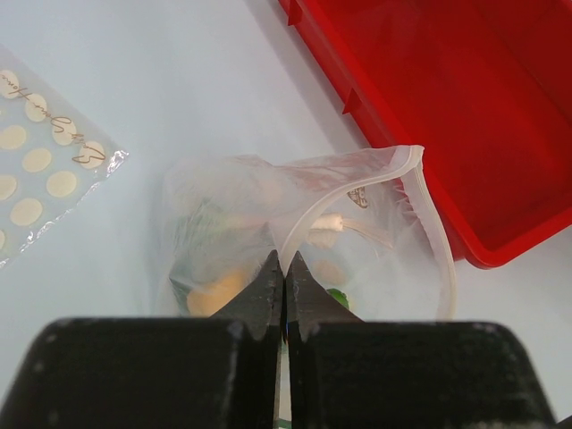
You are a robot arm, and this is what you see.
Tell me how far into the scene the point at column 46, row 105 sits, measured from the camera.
384 millimeters.
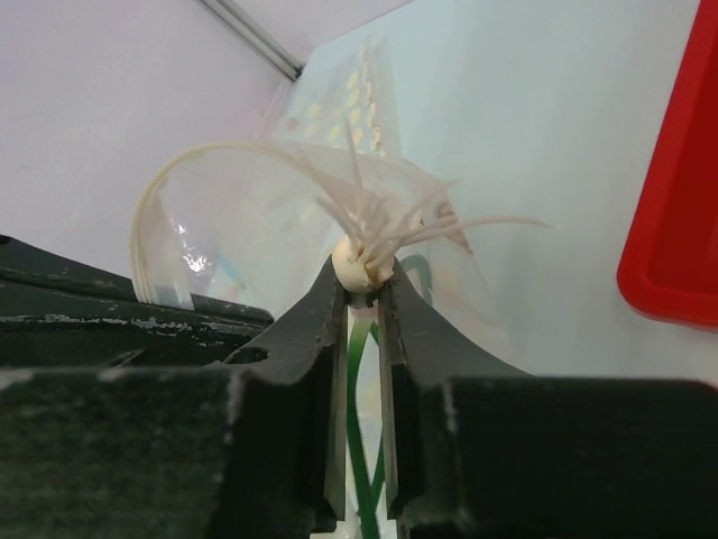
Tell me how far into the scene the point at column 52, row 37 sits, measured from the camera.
616 millimeters.
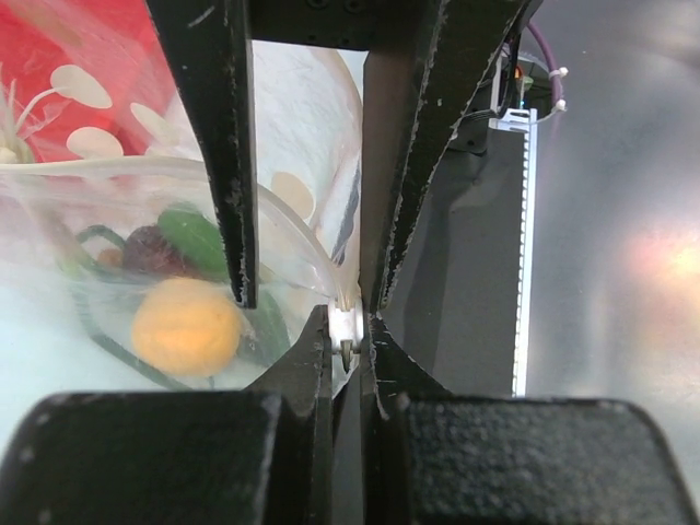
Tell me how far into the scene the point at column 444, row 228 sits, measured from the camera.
363 millimeters.
